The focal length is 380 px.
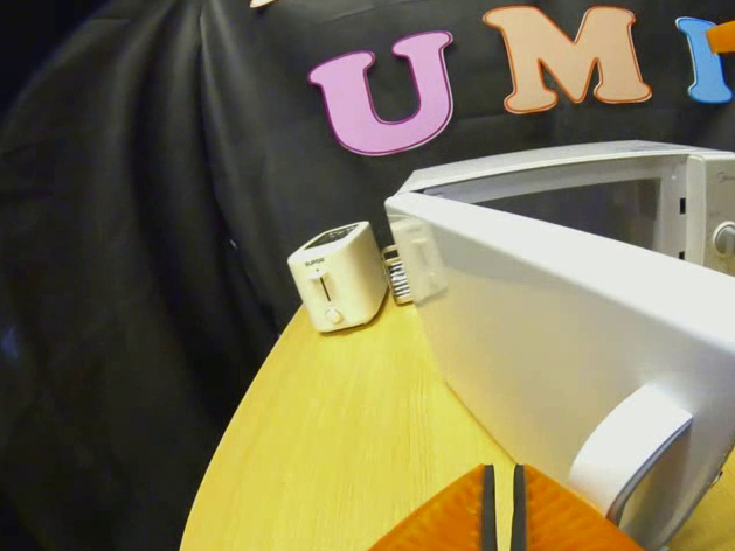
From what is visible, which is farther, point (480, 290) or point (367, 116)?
point (367, 116)

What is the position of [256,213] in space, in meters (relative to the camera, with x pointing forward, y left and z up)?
(0.848, 0.270, 0.165)

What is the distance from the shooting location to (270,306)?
0.940 m

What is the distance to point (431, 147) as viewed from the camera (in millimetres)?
718

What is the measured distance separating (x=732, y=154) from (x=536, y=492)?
443mm

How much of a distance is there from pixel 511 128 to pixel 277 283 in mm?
655

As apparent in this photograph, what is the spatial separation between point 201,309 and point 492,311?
71.2cm

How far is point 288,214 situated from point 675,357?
835 millimetres

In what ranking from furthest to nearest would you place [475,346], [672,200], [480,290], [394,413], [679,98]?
[679,98] → [394,413] → [672,200] → [475,346] → [480,290]

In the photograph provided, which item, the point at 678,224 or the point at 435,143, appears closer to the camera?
the point at 678,224

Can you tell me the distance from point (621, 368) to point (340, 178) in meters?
0.749

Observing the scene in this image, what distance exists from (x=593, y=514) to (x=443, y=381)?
0.371 m

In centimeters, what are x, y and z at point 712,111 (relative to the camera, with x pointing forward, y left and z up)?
(50.2, -71.1, 48.1)

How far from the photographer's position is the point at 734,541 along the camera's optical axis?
94mm

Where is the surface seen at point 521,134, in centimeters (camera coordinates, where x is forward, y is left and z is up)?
(66.3, -28.3, 33.4)

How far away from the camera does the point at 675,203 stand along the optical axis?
0.298 m

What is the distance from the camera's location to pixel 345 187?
2.601 feet

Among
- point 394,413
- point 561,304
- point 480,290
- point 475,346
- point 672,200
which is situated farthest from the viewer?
point 394,413

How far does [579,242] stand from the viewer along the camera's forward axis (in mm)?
137

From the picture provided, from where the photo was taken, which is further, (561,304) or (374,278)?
(374,278)

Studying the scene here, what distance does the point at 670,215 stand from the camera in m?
0.307

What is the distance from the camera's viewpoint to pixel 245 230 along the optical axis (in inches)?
33.89

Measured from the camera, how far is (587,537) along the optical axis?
0.065 meters
